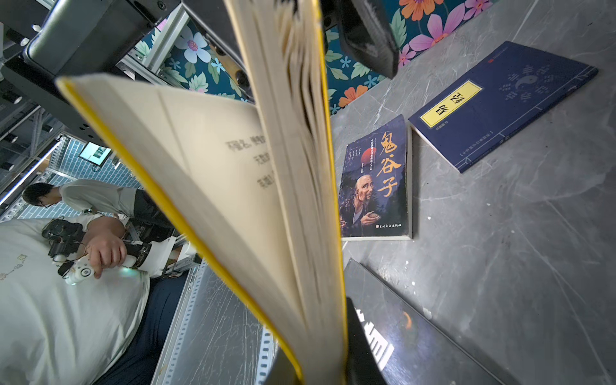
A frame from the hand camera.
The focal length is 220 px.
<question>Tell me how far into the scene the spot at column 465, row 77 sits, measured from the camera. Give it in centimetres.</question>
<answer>Approximately 37 centimetres.</answer>
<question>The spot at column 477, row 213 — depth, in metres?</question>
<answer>About 0.29 metres from the camera.</answer>
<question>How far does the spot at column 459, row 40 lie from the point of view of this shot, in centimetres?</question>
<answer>Approximately 44 centimetres.</answer>
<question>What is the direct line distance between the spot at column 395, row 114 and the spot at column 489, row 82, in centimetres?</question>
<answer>It comes to 16 centimetres.</answer>
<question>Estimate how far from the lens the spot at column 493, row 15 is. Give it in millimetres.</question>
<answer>It's roughly 412 millimetres from the lens.</answer>
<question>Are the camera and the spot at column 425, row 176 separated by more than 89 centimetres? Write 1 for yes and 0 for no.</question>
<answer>0</answer>
